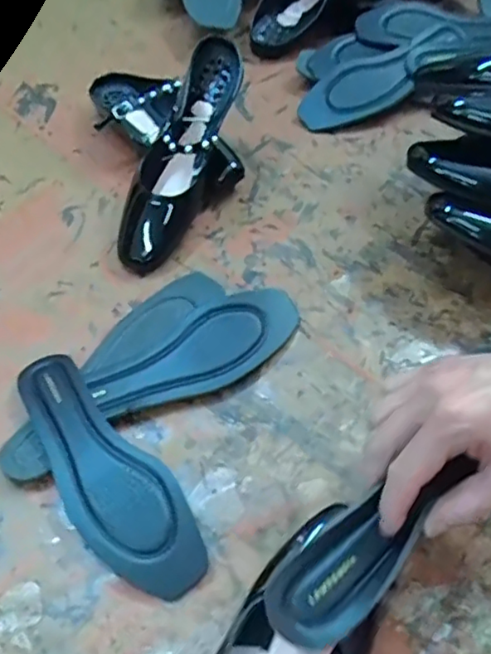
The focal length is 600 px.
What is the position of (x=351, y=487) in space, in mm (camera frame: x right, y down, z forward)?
(82, 125, 459)

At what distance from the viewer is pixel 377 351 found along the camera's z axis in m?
0.521

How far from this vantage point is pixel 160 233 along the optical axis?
1.952ft

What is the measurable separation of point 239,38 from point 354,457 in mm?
609

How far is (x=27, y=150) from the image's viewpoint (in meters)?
0.726

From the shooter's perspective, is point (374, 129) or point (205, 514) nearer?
point (205, 514)

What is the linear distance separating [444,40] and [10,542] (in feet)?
2.402

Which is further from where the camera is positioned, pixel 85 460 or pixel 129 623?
pixel 85 460

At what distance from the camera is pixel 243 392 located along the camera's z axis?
0.512 m

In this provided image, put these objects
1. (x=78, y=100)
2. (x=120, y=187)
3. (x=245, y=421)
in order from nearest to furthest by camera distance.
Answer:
(x=245, y=421), (x=120, y=187), (x=78, y=100)

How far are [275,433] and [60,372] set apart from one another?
0.636 feet

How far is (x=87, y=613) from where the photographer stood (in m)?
0.409

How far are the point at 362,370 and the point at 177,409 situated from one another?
0.161 meters

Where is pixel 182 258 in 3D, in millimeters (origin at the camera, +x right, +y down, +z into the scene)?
(-64, -69, 603)

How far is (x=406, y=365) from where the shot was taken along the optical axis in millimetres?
509

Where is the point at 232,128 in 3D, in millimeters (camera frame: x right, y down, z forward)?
(-16, -237, 722)

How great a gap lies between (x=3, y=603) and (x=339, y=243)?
429 millimetres

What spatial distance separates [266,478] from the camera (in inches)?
18.34

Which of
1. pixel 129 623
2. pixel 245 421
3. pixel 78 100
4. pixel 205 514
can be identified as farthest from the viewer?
pixel 78 100

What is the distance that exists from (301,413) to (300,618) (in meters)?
0.181

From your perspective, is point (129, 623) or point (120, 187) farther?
point (120, 187)

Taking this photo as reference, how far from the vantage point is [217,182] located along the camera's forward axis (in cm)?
63.4

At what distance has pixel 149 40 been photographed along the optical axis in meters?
0.868
